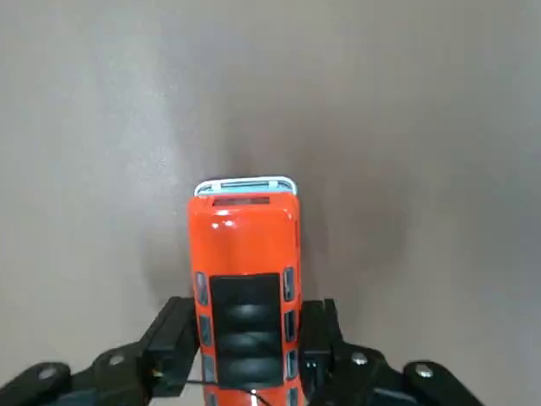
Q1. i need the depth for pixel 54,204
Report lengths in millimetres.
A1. 168 millimeters

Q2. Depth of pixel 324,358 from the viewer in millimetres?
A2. 105 millimeters

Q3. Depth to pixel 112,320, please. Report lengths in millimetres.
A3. 180 millimeters

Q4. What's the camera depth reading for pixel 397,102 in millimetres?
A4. 174 millimeters

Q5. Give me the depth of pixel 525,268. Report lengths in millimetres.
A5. 195 millimeters

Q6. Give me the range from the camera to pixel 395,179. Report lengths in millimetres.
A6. 181 millimeters

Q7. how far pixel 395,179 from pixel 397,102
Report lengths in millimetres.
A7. 40 millimeters

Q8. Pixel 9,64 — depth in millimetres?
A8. 157 millimeters

